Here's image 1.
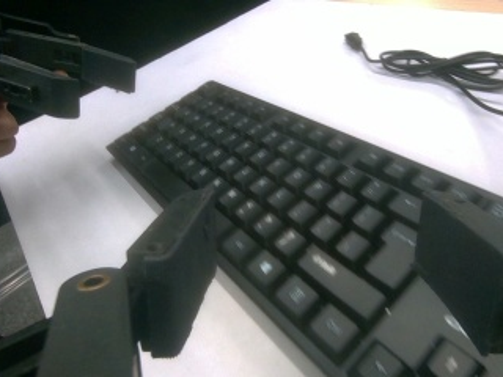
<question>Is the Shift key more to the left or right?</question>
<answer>Right.</answer>
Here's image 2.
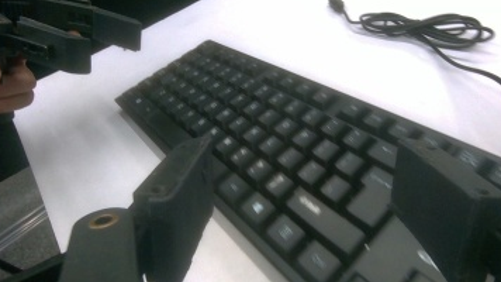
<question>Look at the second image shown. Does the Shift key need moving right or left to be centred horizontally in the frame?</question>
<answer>Left.</answer>
